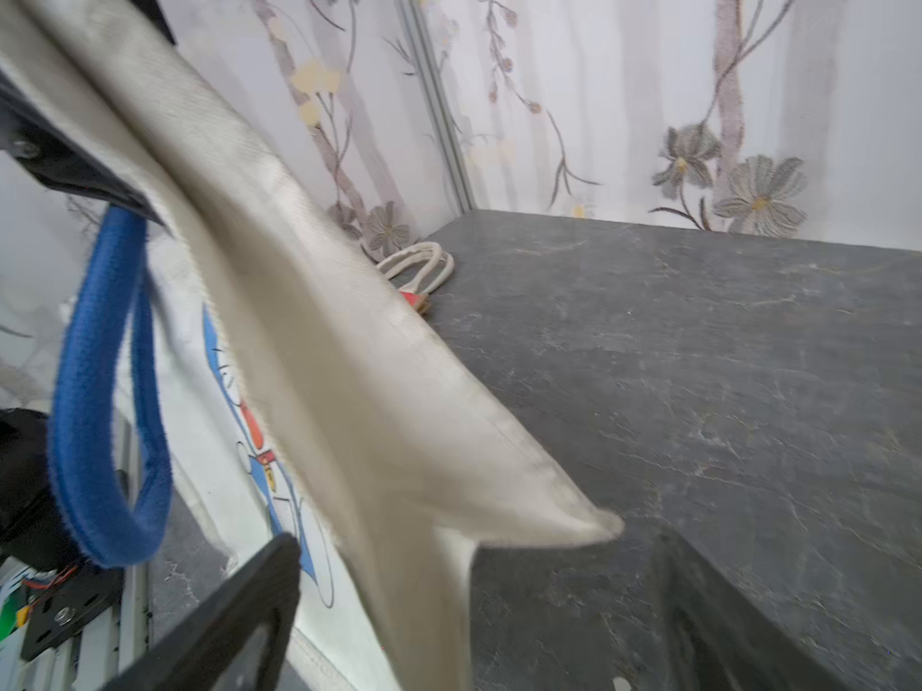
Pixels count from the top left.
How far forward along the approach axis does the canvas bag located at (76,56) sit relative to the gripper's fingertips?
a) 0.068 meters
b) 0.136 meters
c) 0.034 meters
a
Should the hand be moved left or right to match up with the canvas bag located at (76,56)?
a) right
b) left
b
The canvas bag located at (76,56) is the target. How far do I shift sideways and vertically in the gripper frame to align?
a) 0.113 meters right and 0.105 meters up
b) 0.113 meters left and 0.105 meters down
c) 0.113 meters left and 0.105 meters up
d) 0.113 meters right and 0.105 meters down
c
